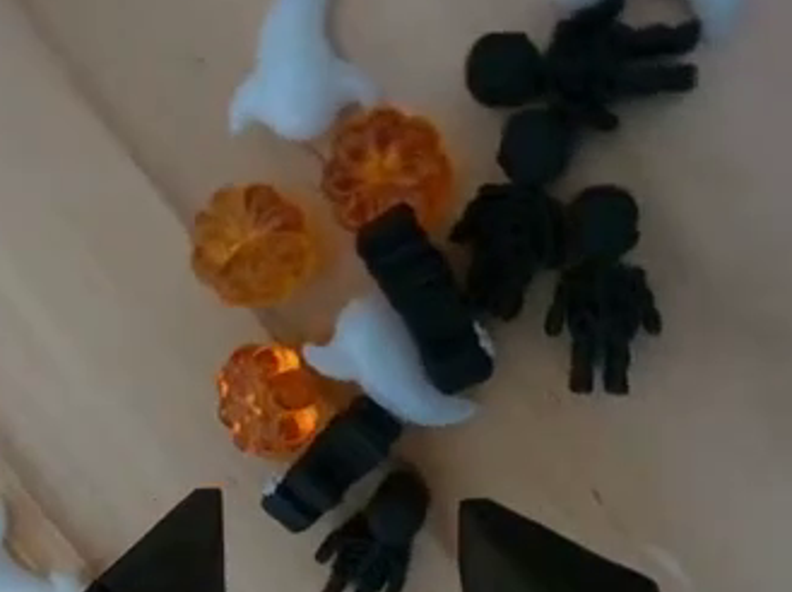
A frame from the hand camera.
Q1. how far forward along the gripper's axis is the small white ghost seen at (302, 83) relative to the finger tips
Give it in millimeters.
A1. 48 millimeters or so.

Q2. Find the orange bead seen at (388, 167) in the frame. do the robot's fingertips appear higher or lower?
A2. In the frame, the robot's fingertips appear lower than the orange bead seen at (388, 167).

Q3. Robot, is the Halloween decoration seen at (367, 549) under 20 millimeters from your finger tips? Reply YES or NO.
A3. NO

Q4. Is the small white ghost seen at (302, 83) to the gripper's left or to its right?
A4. Left, no doubt.

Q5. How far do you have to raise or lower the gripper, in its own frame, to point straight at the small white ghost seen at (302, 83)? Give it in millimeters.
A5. In the gripper's frame, the vertical correction needed to align with the small white ghost seen at (302, 83) is 61 millimeters up.

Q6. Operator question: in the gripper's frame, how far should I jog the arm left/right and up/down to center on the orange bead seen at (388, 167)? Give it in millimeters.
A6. The sideways and vertical offset from the gripper's axis to the orange bead seen at (388, 167) is 2 millimeters right and 47 millimeters up.

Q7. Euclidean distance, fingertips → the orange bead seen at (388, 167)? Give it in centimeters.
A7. The orange bead seen at (388, 167) is 6.5 centimeters away.

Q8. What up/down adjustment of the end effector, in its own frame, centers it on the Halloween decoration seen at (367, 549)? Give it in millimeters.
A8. The up/down offset of the Halloween decoration seen at (367, 549) from the tool axis, in the end effector's frame, is 25 millimeters down.

